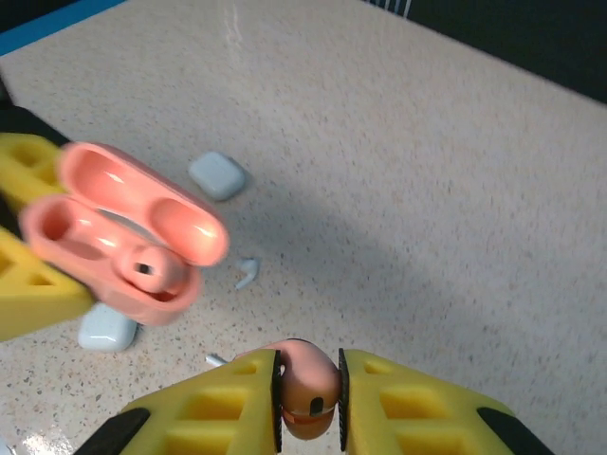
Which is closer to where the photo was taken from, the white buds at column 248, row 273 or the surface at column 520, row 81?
The white buds at column 248, row 273.
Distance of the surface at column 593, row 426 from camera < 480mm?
Yep.
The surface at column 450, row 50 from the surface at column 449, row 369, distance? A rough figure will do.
464mm.
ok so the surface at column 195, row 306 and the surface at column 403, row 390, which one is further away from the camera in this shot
The surface at column 195, row 306.
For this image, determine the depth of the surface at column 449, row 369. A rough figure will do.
308mm.
